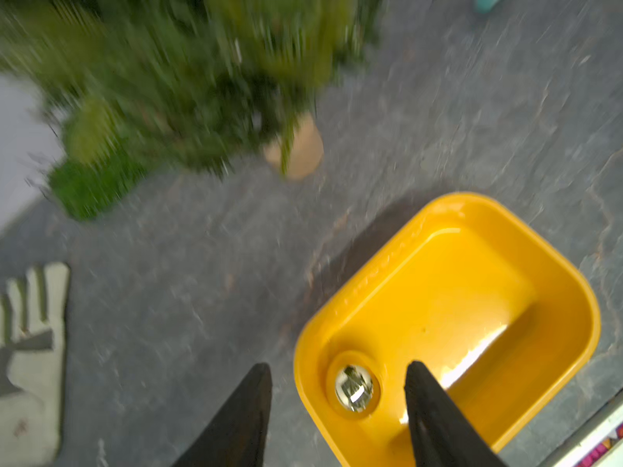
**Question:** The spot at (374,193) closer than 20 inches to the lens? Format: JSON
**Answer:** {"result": true}

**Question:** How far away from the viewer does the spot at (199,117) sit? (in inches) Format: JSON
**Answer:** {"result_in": 6.2}

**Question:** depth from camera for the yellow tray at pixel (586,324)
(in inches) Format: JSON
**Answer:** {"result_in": 7.5}

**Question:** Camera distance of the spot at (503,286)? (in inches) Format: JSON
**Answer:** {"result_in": 10.3}

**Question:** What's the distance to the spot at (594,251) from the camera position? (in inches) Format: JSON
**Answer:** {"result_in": 9.7}

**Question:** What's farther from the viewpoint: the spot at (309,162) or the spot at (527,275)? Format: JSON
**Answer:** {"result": "spot at (309,162)"}

